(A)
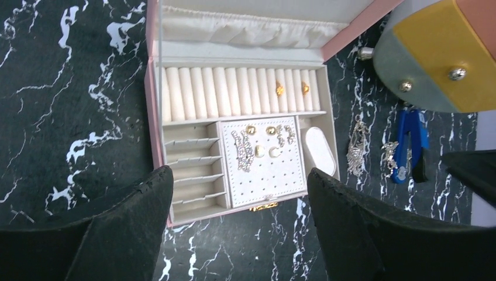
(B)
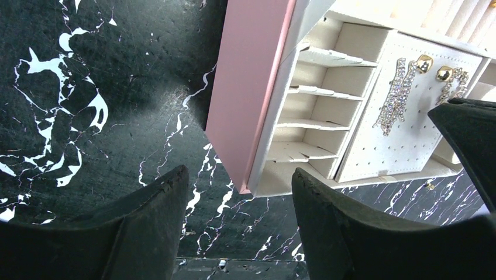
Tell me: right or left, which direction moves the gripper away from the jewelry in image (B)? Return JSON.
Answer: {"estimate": "left"}
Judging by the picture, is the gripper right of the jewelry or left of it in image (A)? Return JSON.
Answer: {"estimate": "left"}
